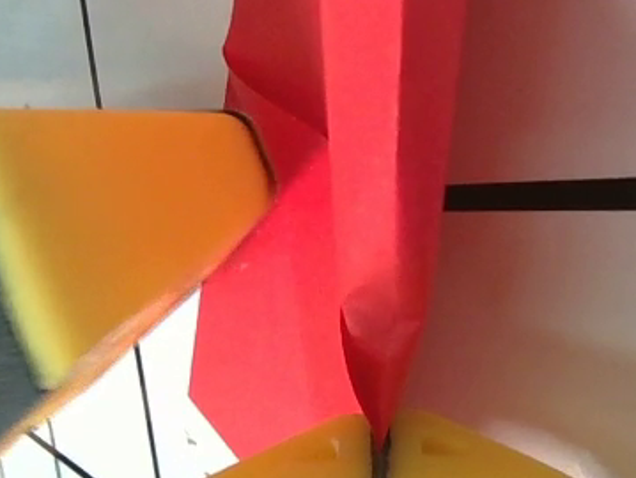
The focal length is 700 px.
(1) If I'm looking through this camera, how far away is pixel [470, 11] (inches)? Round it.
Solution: 4
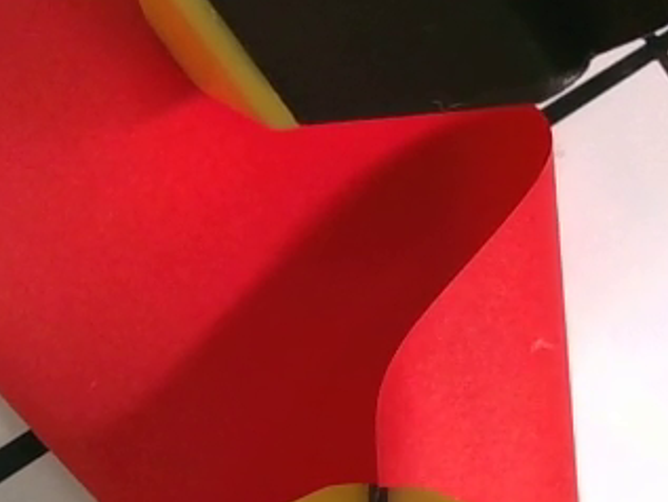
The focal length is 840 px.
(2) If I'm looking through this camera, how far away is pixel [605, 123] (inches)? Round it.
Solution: 6
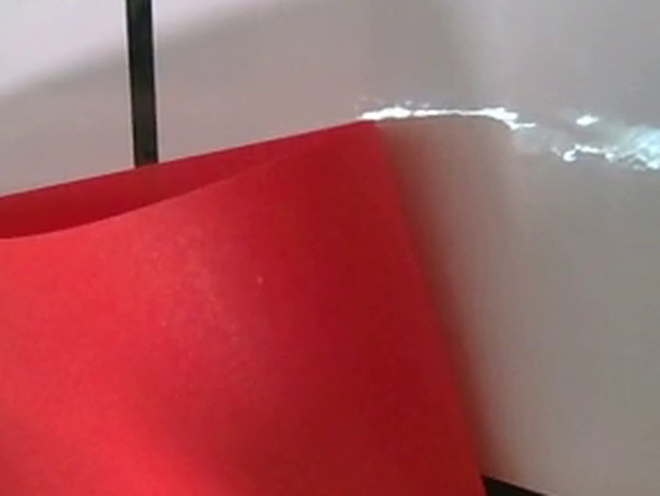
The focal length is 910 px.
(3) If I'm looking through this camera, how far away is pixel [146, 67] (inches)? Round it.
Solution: 4
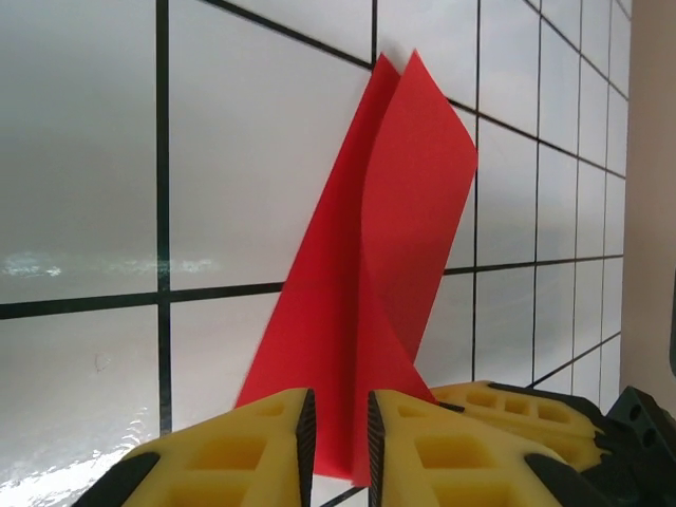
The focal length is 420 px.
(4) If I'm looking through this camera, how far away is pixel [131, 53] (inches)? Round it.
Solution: 5
